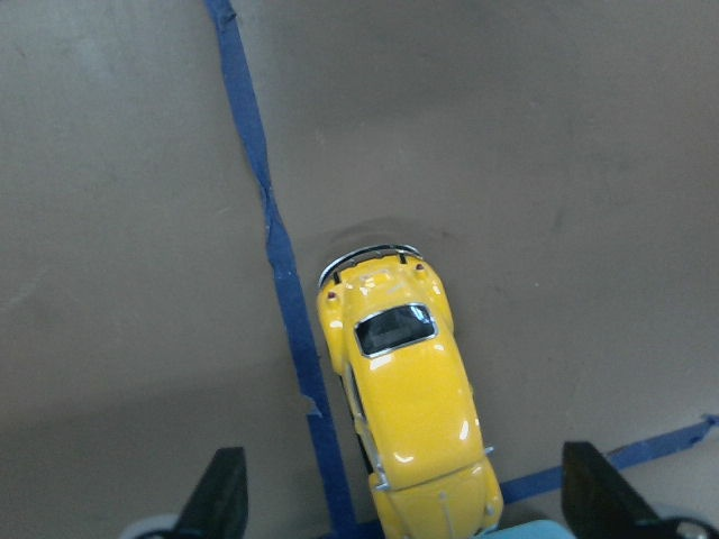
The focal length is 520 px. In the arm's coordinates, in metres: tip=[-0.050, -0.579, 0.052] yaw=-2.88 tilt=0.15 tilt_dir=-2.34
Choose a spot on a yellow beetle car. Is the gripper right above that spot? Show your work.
Yellow beetle car: at (383, 308)
Where the gripper would land: (389, 437)
Error right in the image ≈ 0.000 m
Error up in the image ≈ 0.043 m
Image right, in the arm's axes = (cos(yaw), sin(yaw)) = (cos(-2.88), sin(-2.88)) = (-0.966, -0.259)
Image up, in the arm's axes = (-sin(yaw), cos(yaw)) = (0.259, -0.966)
Move = error right × image right + error up × image up = 0.000 × (-0.966, -0.259) + 0.043 × (0.259, -0.966) = (0.011, -0.042) m
Target = tip + move = (-0.050, -0.579) + (0.011, -0.042) = (-0.039, -0.621) m
Length of the move = √(0.011² + (-0.042)²) = 0.043 m
Lined up (within 0.02 m)? 0.043 ≥ 0.02, so no
